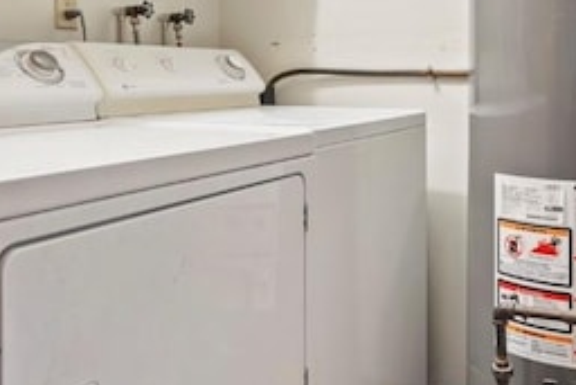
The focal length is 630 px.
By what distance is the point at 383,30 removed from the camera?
2.11m

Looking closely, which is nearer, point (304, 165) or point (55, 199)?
point (55, 199)

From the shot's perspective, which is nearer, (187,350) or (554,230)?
(187,350)

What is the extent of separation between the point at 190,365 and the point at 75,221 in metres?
0.33

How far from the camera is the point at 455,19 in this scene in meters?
1.96

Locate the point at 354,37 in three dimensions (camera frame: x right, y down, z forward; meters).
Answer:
(0.24, -0.55, 2.17)

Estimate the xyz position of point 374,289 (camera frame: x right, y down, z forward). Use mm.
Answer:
(230, 236, 1667)

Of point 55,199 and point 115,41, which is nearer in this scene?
point 55,199

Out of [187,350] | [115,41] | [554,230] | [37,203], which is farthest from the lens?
[115,41]

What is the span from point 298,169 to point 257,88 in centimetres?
94

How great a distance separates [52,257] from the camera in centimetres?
86

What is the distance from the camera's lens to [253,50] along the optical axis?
2.40 meters

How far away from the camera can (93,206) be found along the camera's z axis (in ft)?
2.94

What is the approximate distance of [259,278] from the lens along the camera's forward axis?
121cm

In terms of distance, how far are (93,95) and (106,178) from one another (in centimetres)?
74

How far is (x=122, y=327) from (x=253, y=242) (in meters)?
0.30

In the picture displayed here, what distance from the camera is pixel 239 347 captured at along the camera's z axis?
118 centimetres

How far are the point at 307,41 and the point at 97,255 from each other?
1535mm

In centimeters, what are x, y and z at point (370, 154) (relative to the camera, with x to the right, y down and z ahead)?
(21, -10, 160)

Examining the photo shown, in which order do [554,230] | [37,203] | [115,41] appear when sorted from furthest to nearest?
1. [115,41]
2. [554,230]
3. [37,203]

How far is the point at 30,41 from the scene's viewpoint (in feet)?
5.72

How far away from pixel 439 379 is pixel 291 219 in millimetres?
1175

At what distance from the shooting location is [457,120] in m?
2.02
